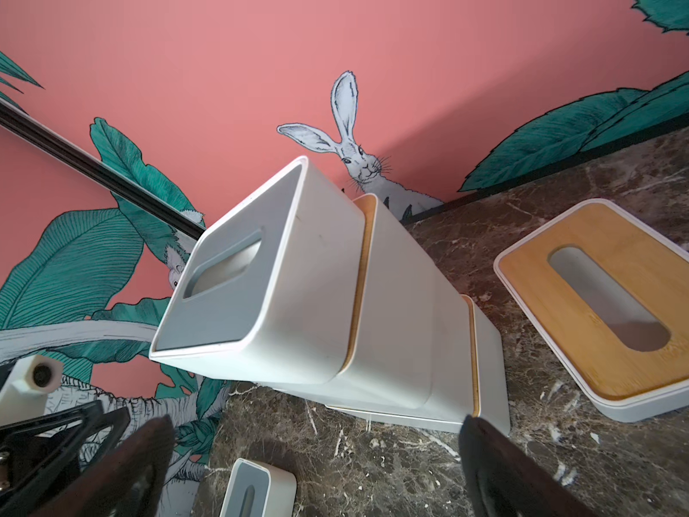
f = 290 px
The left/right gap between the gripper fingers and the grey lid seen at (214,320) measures six centimetres to the left.
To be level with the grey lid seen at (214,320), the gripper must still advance eight centimetres.
